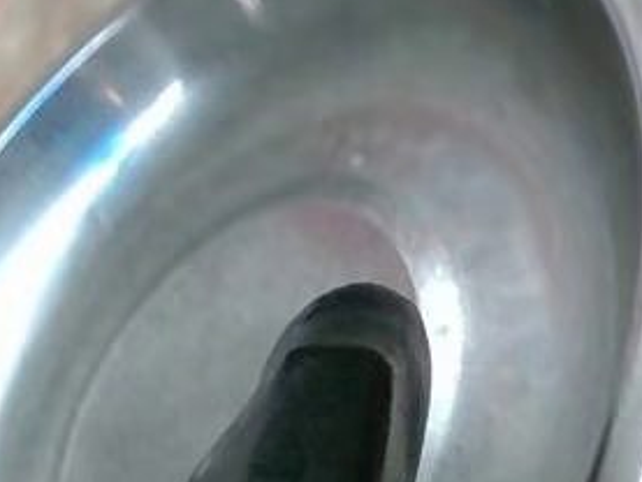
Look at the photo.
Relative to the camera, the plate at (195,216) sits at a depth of 19.9 cm.
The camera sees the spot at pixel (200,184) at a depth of 20.1 cm.
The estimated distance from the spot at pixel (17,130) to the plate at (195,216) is 4.4 cm.
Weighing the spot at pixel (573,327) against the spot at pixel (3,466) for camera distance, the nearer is the spot at pixel (573,327).
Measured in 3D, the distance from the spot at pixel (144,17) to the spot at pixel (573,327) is 12.2 cm.
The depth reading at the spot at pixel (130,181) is 20.9 cm.
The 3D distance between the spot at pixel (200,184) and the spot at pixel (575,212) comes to 9.6 cm.
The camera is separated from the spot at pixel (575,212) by 12.5 cm.
